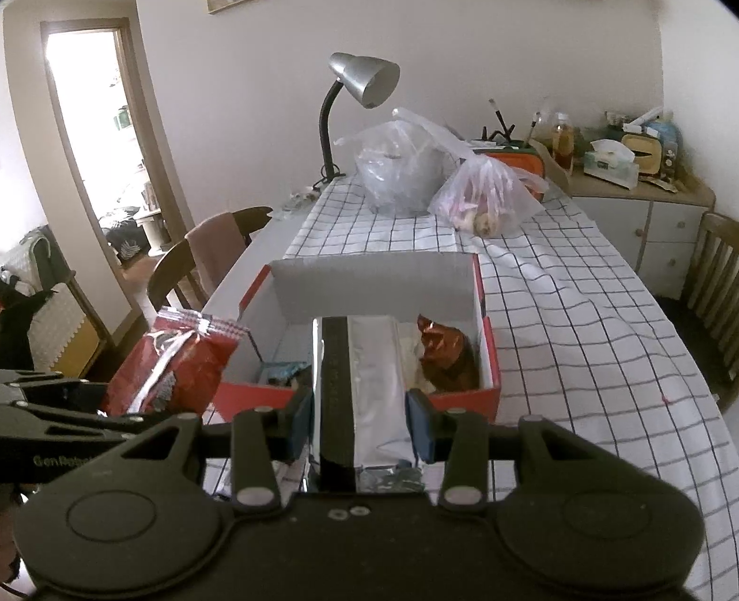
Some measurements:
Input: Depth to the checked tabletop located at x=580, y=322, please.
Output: The depth is 43.9 centimetres.
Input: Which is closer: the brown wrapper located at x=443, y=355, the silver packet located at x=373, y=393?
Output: Going with the silver packet.
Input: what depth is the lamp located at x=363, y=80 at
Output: Somewhere near 70.6 centimetres.
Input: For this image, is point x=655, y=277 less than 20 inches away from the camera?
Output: no
